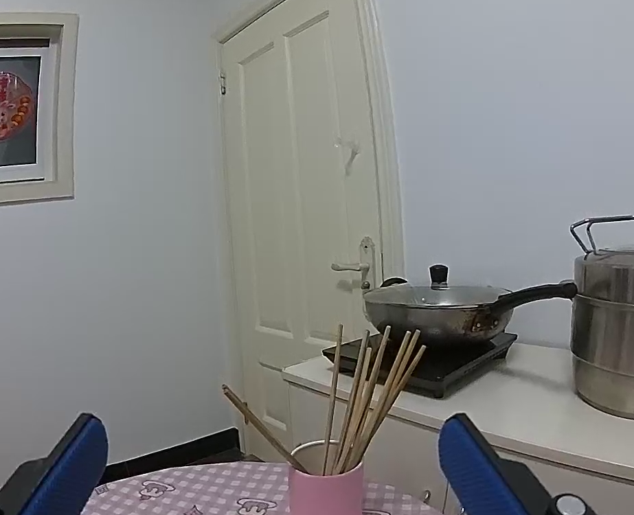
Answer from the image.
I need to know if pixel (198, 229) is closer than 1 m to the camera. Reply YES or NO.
NO.
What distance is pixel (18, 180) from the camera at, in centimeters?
137.7 cm.
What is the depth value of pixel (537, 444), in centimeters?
45.0 cm.
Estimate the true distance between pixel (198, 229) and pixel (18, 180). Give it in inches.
32.3 in.
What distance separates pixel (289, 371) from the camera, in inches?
32.5 in.
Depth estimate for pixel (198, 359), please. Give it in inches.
71.3 in.
